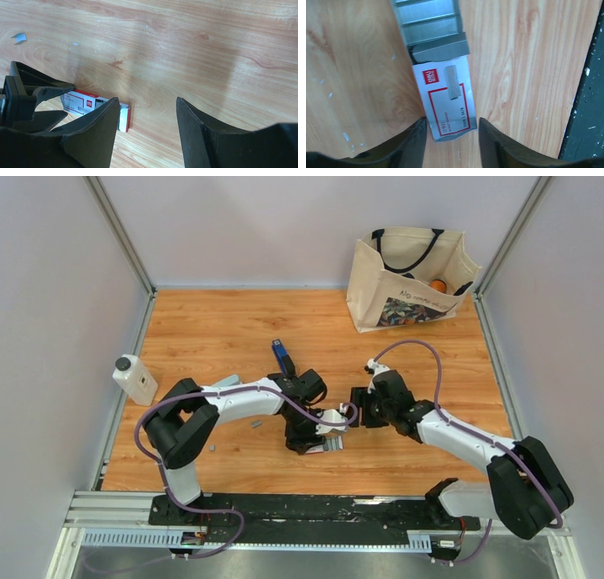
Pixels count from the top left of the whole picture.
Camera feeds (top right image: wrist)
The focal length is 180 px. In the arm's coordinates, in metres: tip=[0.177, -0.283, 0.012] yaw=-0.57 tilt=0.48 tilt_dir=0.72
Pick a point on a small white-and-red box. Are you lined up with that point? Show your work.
Small white-and-red box: pixel (448, 99)
Going straight down, the gripper lands at: (452, 121)
Error right in the picture ≈ -0.004 m
Error up in the picture ≈ 0.023 m
Picture right, in the arm's axes = (cos(yaw), sin(yaw)) = (cos(-0.57), sin(-0.57)) = (0.842, -0.540)
Picture up, in the arm's axes = (-sin(yaw), cos(yaw)) = (0.540, 0.842)
Move = error right × picture right + error up × picture up = -0.004 × (0.842, -0.540) + 0.023 × (0.540, 0.842) = (0.009, 0.022) m
New position = tip + move = (0.177, -0.283) + (0.009, 0.022) = (0.186, -0.261) m
Length of the move = √(0.009² + 0.022²) = 0.024 m
Lined up (within 0.02 m)? 0.024 ≥ 0.02, so no
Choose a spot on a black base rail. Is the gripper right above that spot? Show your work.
Black base rail: pixel (596, 82)
Going straight down, the gripper lands at: (452, 121)
Error right in the picture ≈ 0.139 m
Error up in the picture ≈ 0.026 m
Picture right, in the arm's axes = (cos(yaw), sin(yaw)) = (cos(-0.57), sin(-0.57)) = (0.842, -0.540)
Picture up, in the arm's axes = (-sin(yaw), cos(yaw)) = (0.540, 0.842)
Move = error right × picture right + error up × picture up = 0.139 × (0.842, -0.540) + 0.026 × (0.540, 0.842) = (0.131, -0.053) m
New position = tip + move = (0.177, -0.283) + (0.131, -0.053) = (0.308, -0.336) m
Length of the move = √(0.131² + (-0.053)²) = 0.141 m
Lined up (within 0.02 m)? 0.141 ≥ 0.02, so no
